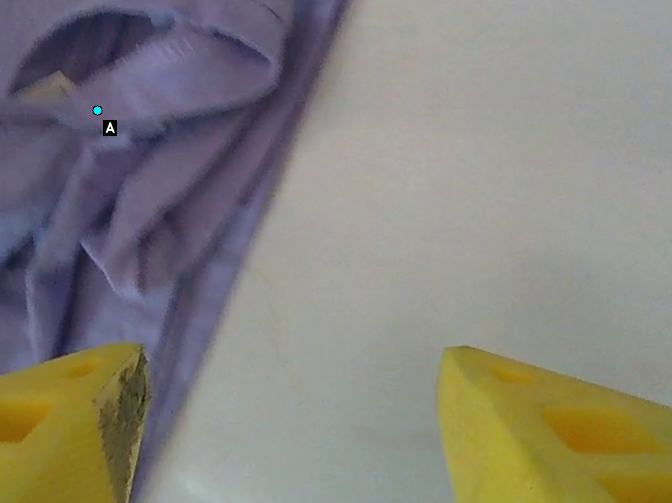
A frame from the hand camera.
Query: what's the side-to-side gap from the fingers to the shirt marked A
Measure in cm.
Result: 6.4cm left.
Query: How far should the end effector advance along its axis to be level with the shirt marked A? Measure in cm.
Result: ~9.9cm.
